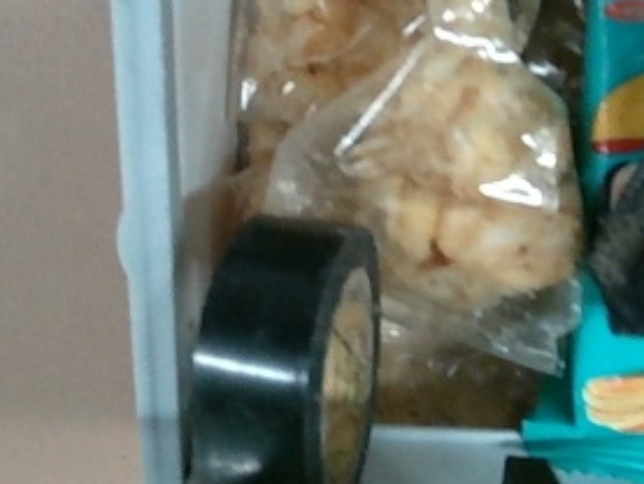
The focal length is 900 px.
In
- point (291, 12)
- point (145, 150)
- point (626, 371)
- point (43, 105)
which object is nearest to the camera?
point (145, 150)

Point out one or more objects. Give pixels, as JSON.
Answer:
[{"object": "black tape ring", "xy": [287, 385]}]

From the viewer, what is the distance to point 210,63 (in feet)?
0.576

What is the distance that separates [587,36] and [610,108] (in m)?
0.016

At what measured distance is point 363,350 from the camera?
0.170m

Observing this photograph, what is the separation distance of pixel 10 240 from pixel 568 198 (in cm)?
18.9

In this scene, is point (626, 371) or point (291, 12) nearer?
point (626, 371)

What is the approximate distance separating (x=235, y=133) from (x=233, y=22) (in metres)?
0.025

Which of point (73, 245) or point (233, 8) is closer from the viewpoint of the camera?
point (233, 8)

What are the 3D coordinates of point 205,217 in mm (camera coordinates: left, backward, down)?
(23, -176, -5)

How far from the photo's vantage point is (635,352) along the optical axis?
162mm

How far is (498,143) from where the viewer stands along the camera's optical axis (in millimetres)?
151

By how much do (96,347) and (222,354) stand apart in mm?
157

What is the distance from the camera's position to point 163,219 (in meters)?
0.148

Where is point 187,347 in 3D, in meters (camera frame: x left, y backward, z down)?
(0.025, -0.168, 0.019)

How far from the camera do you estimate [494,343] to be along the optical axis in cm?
16.6

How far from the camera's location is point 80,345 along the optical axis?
29.1cm

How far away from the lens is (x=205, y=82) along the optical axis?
0.562 feet
